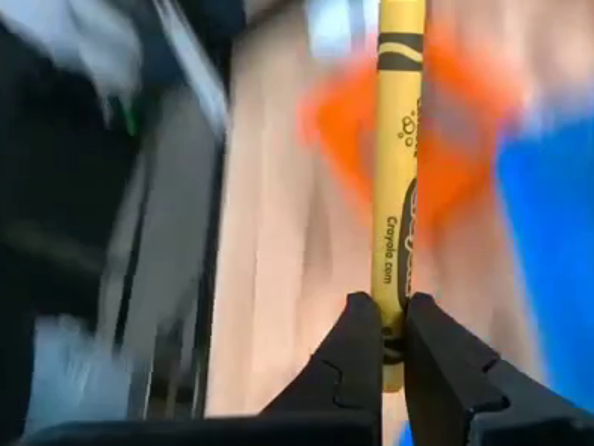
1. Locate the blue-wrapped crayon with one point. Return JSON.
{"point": null}
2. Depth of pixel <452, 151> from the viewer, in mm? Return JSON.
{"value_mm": 348}
